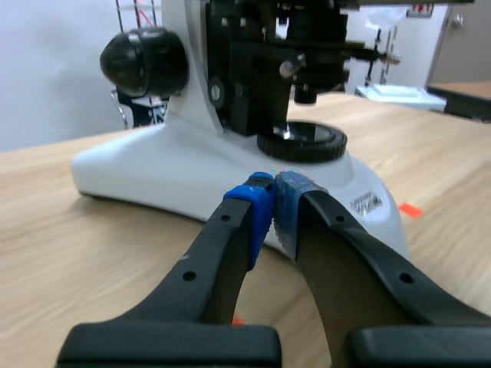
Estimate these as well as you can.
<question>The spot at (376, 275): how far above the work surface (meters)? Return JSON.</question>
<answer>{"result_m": 0.108}</answer>
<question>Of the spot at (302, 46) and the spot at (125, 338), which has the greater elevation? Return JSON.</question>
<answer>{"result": "spot at (302, 46)"}</answer>
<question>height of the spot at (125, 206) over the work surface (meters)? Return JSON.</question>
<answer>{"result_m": 0.000}</answer>
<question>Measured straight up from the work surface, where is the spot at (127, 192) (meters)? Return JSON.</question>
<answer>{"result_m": 0.023}</answer>
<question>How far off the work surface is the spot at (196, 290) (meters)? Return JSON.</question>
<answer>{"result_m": 0.106}</answer>
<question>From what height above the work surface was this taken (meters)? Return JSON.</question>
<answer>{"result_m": 0.157}</answer>
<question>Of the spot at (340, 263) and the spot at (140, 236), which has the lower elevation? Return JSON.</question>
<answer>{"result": "spot at (140, 236)"}</answer>
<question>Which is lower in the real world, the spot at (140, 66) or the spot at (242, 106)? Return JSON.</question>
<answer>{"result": "spot at (242, 106)"}</answer>
